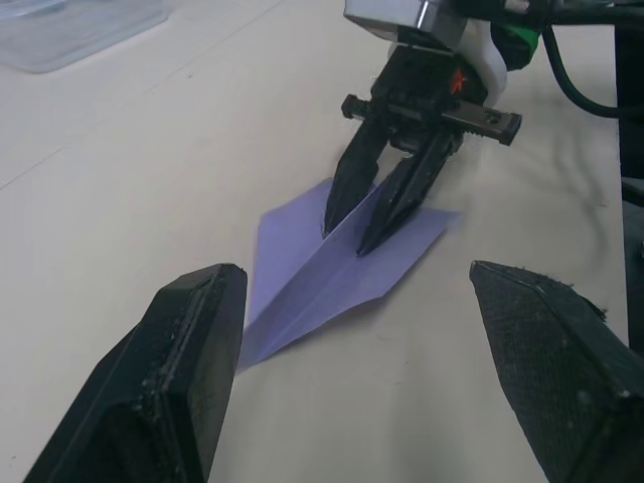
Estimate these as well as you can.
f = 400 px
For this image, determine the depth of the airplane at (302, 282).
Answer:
0.186 m
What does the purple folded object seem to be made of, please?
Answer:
It seems to be paper.
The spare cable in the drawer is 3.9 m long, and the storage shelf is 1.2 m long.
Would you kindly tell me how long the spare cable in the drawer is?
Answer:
3.9 m
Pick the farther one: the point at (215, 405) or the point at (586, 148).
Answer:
the point at (586, 148)
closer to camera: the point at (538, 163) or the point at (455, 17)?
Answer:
the point at (455, 17)
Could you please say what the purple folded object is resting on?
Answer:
A pale, whitish tabletop
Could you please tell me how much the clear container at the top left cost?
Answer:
I'm sorry, but the price can't be told from this photo.
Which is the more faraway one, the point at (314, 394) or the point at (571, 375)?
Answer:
the point at (314, 394)
